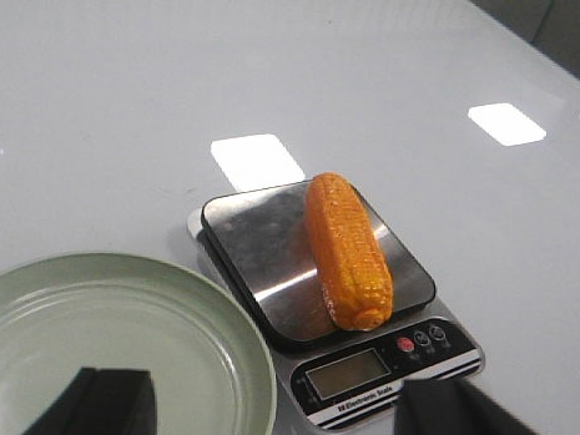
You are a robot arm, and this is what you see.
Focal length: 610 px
How wide is the corn at (346, 248) from the gripper's point of view? -> It's about 4.1 cm across.
